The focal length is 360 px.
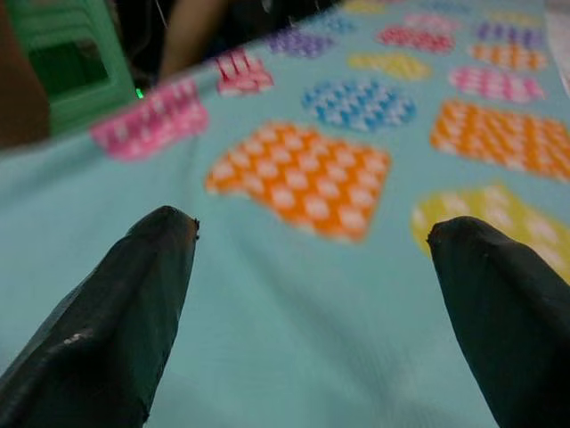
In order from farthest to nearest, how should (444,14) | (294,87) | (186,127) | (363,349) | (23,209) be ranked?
(444,14), (294,87), (186,127), (23,209), (363,349)

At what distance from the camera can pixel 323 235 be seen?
0.838 feet

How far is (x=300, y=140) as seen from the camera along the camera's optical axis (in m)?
0.359

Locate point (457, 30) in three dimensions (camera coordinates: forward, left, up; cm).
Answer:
(75.1, -35.4, 37.1)

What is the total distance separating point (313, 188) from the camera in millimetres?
299

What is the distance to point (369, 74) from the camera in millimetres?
516

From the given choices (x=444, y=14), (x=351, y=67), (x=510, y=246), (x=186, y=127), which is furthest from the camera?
(x=444, y=14)

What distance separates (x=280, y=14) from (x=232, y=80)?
1.803 feet

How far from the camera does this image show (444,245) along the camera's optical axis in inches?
3.74

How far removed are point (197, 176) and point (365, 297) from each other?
16.4 cm

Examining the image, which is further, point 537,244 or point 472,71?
point 472,71

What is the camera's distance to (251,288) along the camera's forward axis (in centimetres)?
21.3

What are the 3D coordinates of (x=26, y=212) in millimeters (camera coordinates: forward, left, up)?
(247, 176, -1)

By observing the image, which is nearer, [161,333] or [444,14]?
[161,333]

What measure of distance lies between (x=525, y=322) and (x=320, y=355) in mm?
134

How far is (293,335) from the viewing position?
192 millimetres

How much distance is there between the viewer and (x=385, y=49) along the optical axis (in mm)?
613

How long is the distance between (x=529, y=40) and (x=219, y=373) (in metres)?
0.881

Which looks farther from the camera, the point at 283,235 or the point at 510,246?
the point at 283,235

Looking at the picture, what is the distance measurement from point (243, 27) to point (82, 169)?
0.736m

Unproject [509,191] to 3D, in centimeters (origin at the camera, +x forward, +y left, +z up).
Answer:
(32.1, -19.7, 1.7)

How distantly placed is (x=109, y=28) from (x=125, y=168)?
2.342 ft

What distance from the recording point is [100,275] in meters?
0.066
